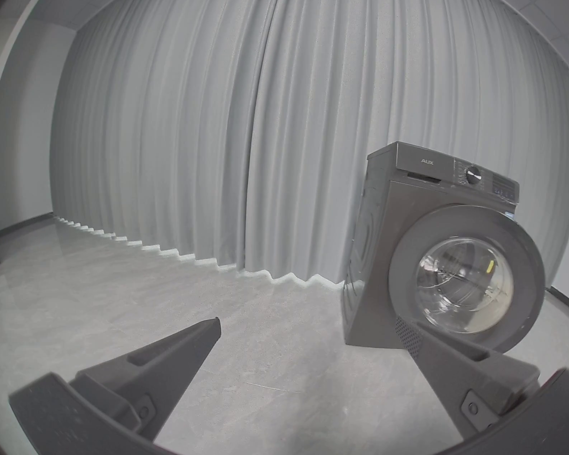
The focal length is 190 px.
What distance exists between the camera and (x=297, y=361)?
0.655m

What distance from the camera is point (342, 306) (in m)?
0.971

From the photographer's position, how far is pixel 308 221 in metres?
1.119

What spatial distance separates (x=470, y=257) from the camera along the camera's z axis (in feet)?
1.696

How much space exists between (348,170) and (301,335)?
89.8 centimetres

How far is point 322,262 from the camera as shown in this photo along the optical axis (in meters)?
1.210

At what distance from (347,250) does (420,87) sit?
1.118m

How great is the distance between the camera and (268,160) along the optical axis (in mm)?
1080

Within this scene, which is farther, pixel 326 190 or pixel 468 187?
pixel 326 190

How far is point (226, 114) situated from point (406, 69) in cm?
113.1

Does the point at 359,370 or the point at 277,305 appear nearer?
the point at 359,370

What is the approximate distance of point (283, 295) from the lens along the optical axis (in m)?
1.080

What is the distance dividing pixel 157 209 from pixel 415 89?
76.25 inches

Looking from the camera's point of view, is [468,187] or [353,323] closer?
[468,187]

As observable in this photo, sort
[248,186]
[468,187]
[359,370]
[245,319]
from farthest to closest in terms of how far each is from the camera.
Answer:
1. [248,186]
2. [245,319]
3. [359,370]
4. [468,187]

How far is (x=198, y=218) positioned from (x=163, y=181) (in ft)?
1.326

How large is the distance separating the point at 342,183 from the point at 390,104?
55.2cm

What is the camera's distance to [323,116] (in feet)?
3.019

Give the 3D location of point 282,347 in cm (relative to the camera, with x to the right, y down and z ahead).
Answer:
(-1.7, 51.6, 72.2)

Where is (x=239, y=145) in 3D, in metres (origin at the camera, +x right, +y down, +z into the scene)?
(-0.280, -0.491, 1.064)

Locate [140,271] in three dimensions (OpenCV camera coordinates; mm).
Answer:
(-1004, 303, 1112)

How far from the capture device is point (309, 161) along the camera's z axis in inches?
40.48

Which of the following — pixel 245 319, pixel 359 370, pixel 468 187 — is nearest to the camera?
pixel 468 187
